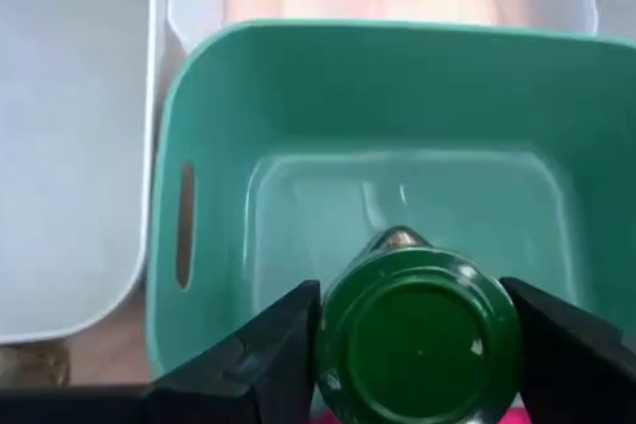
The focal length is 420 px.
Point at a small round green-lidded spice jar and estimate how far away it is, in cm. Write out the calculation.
Position in the image: (418, 347)
Edge pixels: (326, 293), (506, 409)
Apparent span = √((506 - 326)² + (409 - 293)²) = 214 px
True span ≈ 4.5 cm
Depth = focal length × true span / apparent span = 420 × 4.5 / 214 = 8.8 cm
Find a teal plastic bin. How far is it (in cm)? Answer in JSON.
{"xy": [213, 155], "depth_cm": 17.9}
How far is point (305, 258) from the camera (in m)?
0.21
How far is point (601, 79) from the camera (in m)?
0.18
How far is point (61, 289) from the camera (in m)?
0.20
